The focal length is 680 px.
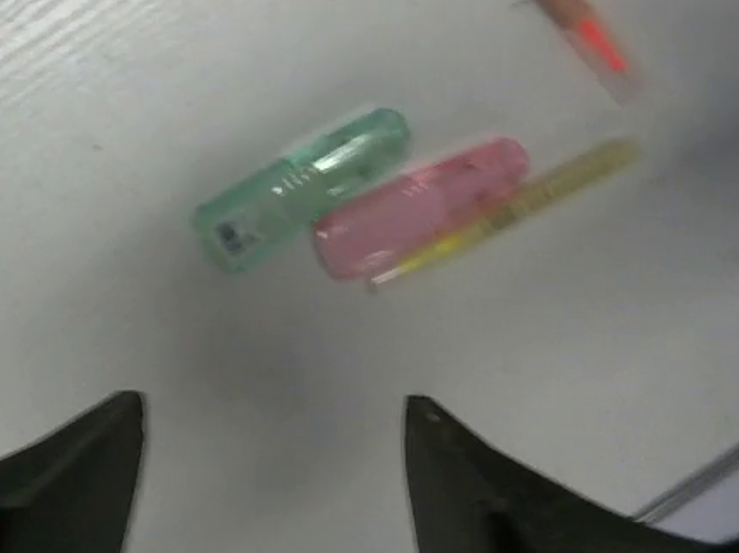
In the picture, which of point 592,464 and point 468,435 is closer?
point 468,435

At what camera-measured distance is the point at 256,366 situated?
26.8 cm

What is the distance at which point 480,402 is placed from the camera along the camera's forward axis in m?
0.304

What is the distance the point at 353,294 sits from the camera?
0.890 ft

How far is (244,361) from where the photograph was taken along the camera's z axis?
0.266 m

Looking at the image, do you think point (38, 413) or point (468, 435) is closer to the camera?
point (468, 435)

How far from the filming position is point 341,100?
9.80 inches

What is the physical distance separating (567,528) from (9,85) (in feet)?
0.716

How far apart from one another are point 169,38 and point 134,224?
0.211 feet

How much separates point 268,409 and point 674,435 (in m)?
0.204

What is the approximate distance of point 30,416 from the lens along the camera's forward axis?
0.247m

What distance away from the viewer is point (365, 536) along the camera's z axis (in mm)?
308

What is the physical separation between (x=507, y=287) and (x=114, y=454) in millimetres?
201

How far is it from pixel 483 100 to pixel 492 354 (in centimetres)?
10.6

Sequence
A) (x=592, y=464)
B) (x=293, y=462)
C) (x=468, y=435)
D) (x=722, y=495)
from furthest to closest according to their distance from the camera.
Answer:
(x=722, y=495), (x=592, y=464), (x=293, y=462), (x=468, y=435)

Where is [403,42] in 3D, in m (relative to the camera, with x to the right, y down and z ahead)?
(0.011, -0.083, 0.249)

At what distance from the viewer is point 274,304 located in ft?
0.863

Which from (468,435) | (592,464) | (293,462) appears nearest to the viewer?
(468,435)

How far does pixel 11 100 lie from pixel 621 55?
0.726ft

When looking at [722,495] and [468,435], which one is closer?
[468,435]

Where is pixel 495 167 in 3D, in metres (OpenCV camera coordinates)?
(0.048, -0.041, 0.270)

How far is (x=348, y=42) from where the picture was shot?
0.800 ft

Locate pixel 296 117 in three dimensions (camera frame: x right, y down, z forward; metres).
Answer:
(-0.027, -0.057, 0.246)
